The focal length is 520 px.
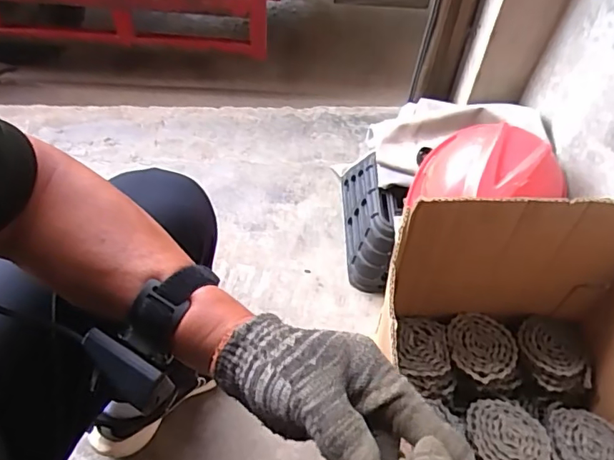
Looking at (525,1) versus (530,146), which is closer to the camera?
(530,146)

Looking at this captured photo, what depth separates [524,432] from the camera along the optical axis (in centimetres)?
65.6

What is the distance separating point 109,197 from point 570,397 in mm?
650

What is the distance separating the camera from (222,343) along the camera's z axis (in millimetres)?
348

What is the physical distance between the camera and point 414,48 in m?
1.71

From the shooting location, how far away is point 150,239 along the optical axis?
0.39m

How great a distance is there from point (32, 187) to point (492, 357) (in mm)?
601

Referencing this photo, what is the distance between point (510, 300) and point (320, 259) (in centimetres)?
36.6

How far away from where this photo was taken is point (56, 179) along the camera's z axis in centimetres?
37.8

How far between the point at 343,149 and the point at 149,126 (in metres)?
0.43

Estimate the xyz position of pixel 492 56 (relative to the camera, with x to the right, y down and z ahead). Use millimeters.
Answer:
(318, -298, 890)

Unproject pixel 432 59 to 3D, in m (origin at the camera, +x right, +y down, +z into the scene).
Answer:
(0.245, -0.331, 1.011)

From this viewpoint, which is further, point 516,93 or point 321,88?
point 321,88

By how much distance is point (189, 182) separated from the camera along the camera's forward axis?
19.49 inches

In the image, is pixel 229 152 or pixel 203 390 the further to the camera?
pixel 229 152

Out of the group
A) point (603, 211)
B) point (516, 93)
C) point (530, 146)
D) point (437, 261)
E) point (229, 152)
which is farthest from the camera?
point (229, 152)

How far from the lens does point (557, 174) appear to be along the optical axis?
2.496ft

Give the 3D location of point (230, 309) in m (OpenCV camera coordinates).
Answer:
(-0.054, 0.056, 0.367)

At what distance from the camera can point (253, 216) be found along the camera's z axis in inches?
40.18

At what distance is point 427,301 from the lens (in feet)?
2.37

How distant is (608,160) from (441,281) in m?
0.28

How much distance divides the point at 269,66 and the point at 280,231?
69.8 cm

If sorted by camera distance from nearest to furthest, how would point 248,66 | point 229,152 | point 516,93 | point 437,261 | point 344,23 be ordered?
point 437,261
point 516,93
point 229,152
point 248,66
point 344,23
